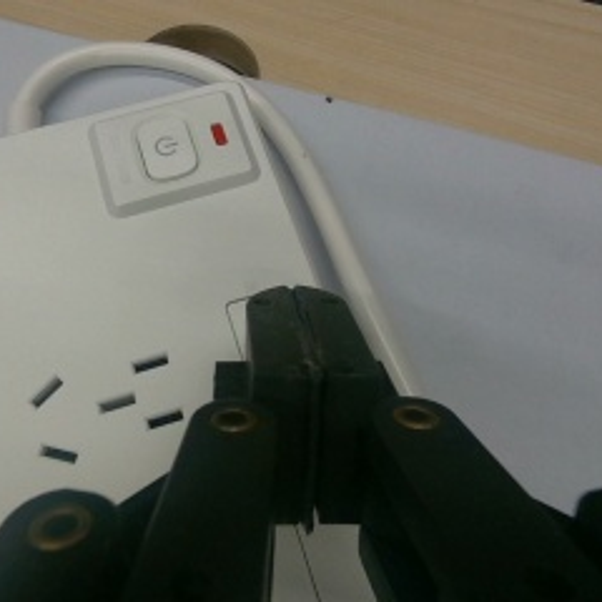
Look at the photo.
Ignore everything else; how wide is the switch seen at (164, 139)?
13 mm

